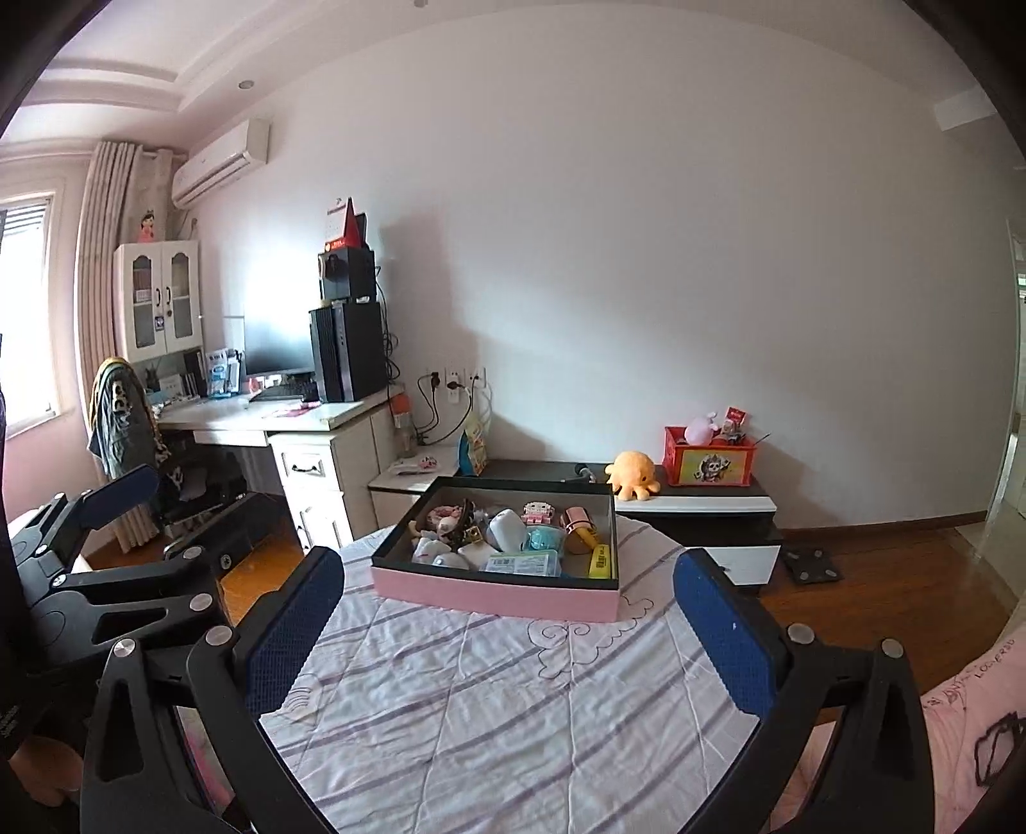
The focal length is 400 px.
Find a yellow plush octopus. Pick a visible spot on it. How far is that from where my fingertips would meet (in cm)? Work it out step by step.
Where the fingertips would meet: pixel (508, 548), depth ≈ 12.9 cm
Yellow plush octopus: pixel (632, 473), depth ≈ 128.9 cm
Forward = object depth - fingertip depth = 128.9 - 12.9 = 116.0 cm
Right of the fingertips ≈ 42.9 cm
Down from the fingertips ≈ 8.1 cm
Total distance = sqrt(forward^2 + right^2 + down^2) = sqrt(116.0^2 + 42.9^2 + 8.1^2) = 123.9 cm
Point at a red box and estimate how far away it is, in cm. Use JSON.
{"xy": [717, 464], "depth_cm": 129.5}
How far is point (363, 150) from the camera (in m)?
1.391
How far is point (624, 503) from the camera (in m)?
1.262
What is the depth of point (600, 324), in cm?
144.5
